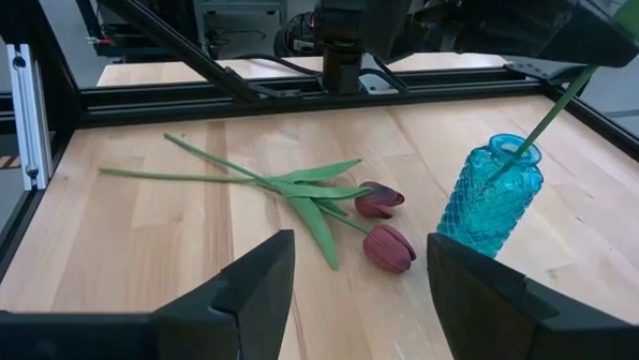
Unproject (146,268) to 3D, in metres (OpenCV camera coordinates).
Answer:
(-0.150, 0.077, 0.302)

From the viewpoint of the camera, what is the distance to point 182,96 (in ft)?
1.598

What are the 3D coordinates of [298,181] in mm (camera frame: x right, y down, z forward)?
(-22, 2, 381)

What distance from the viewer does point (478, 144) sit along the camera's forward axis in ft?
1.524

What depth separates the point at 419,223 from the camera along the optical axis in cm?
35.5

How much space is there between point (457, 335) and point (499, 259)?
11.05 inches

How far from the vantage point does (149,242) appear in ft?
1.057

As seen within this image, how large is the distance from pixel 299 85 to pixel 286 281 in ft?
1.521

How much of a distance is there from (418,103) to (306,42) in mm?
1147

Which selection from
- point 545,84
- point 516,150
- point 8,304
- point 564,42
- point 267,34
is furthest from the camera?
point 267,34

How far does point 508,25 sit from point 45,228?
40.5cm

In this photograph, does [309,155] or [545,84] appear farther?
[545,84]

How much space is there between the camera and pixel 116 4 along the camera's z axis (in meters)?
0.366

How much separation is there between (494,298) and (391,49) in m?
0.123

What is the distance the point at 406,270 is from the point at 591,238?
210mm

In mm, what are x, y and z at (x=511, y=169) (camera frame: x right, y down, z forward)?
(134, -7, 235)

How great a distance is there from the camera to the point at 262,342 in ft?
0.237

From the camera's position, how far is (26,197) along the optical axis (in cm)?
35.5

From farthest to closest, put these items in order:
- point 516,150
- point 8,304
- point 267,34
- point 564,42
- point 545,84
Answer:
point 267,34 → point 545,84 → point 8,304 → point 516,150 → point 564,42

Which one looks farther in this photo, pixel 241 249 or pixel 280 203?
pixel 280 203

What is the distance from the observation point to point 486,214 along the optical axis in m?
0.251

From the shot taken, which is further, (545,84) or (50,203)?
(545,84)

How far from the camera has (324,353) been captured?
25.6 cm
